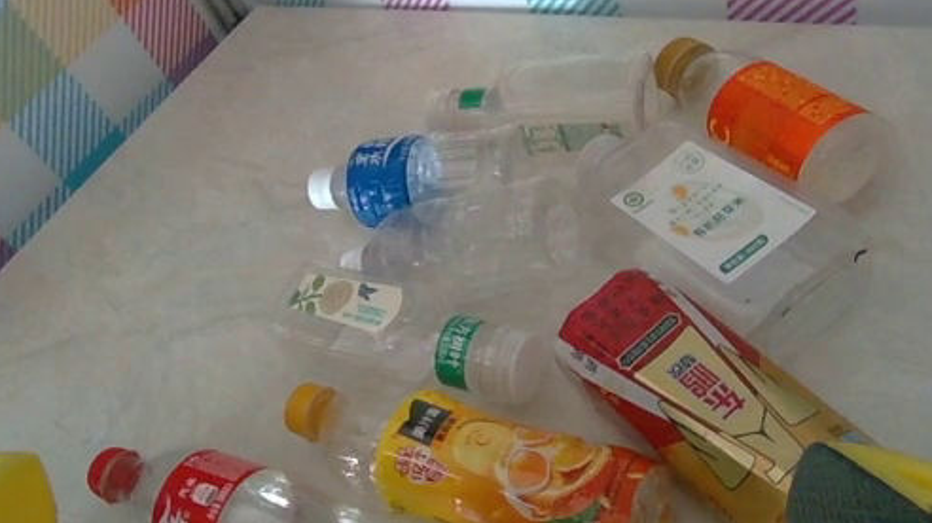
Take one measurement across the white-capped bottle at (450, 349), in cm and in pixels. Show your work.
Physical size ~ 16.3 cm
Endpoints: (286, 291), (541, 382)
Apparent size = sqrt((541 - 286)**2 + (382 - 291)**2) = 271 px
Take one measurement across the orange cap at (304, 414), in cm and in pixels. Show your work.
Physical size ~ 2.9 cm
Endpoints: (296, 435), (316, 386)
Apparent size = sqrt((316 - 296)**2 + (435 - 386)**2) = 53 px
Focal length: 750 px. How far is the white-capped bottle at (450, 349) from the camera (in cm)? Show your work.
Depth = focal length * physical size / apparent size = 750 * 16.3 / 271 = 45.1 cm
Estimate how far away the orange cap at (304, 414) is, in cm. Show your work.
Depth = focal length * physical size / apparent size = 750 * 2.9 / 53 = 41.0 cm
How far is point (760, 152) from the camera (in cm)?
41.2
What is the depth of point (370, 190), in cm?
50.3
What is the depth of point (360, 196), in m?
0.51
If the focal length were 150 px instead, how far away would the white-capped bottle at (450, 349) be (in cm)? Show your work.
Depth = focal length * physical size / apparent size = 150 * 16.3 / 271 = 9.0 cm
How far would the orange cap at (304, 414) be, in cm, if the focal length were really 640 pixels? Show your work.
Depth = focal length * physical size / apparent size = 640 * 2.9 / 53 = 35.0 cm
